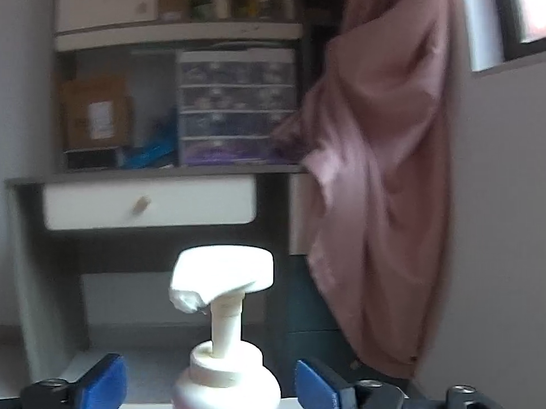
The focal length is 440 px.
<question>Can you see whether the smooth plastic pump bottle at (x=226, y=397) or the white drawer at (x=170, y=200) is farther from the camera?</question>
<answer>white drawer</answer>
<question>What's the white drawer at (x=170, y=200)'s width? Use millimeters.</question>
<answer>122</answer>
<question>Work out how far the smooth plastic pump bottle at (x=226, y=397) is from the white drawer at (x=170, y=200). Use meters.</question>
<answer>1.027</answer>
